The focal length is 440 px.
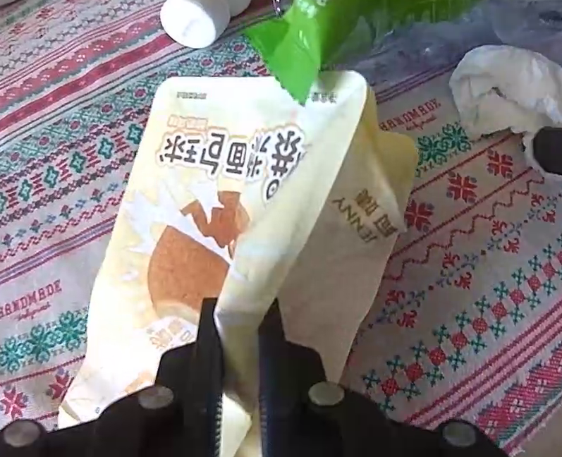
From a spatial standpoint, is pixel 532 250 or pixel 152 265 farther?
pixel 532 250

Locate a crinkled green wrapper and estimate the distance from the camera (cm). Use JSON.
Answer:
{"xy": [385, 0], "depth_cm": 10.8}

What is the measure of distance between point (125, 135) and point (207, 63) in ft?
0.221

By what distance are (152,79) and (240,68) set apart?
0.054 m

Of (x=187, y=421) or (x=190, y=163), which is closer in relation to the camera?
(x=187, y=421)

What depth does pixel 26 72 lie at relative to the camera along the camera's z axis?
262 millimetres

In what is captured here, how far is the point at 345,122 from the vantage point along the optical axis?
11.9 cm

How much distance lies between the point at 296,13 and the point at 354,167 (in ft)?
0.150

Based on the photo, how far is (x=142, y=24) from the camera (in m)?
0.269

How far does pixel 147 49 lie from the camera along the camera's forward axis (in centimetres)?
25.4

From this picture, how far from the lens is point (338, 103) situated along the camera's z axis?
0.122 meters

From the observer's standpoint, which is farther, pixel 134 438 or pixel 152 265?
pixel 152 265

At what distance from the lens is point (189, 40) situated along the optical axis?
0.240 metres

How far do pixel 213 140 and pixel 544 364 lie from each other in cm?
16.2

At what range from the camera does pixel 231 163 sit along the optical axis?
132 mm

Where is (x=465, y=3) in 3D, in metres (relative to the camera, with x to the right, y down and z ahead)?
(0.067, -0.077, 0.129)

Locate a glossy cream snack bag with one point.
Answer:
(258, 211)

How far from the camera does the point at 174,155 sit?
142 mm

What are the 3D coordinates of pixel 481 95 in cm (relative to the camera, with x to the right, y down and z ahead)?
(9.9, -6.3, 18.9)
